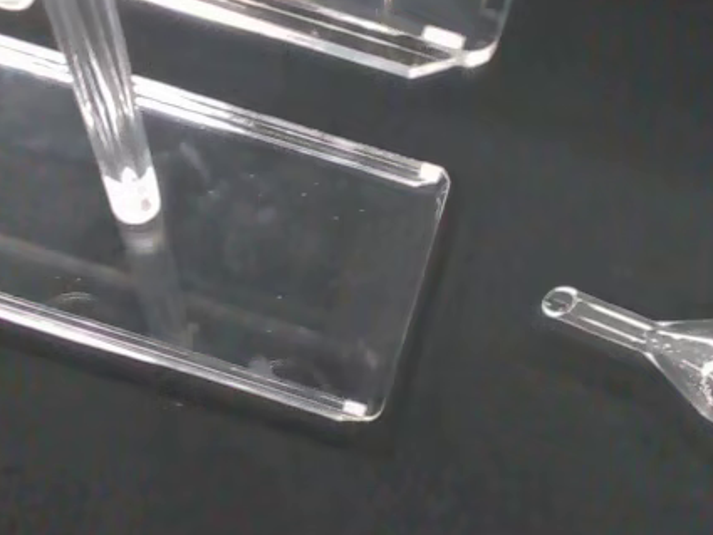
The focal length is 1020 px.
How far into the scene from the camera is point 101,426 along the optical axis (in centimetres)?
32.3

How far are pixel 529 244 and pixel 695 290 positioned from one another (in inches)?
2.33

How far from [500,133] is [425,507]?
13.9 centimetres

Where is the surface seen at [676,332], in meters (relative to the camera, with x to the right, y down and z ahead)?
(0.105, 0.021, 0.337)

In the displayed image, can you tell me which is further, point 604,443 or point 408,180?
point 408,180

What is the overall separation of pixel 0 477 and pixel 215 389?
0.223 feet

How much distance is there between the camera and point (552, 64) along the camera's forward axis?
38.9 centimetres

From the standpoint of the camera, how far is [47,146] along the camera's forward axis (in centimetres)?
35.8

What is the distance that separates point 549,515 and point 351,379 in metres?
0.075

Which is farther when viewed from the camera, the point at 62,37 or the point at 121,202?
the point at 121,202

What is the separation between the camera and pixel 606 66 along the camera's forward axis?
1.283ft

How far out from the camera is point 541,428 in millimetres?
333

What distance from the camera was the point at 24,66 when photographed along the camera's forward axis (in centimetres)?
37.0

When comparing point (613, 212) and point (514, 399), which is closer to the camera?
point (514, 399)

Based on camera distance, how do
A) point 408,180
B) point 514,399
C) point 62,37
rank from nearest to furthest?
point 62,37 < point 514,399 < point 408,180

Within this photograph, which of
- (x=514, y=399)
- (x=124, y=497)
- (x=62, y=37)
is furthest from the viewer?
(x=514, y=399)

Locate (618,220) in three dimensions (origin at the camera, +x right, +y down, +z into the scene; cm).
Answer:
(9.4, -1.7, 36.5)

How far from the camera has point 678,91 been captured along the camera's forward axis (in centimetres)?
38.9

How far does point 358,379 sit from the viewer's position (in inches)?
13.15

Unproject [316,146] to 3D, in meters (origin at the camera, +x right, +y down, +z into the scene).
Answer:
(-0.015, -0.044, 0.367)

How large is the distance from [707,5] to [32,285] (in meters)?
0.278

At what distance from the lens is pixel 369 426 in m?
0.329

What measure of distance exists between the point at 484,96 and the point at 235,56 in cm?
9.4
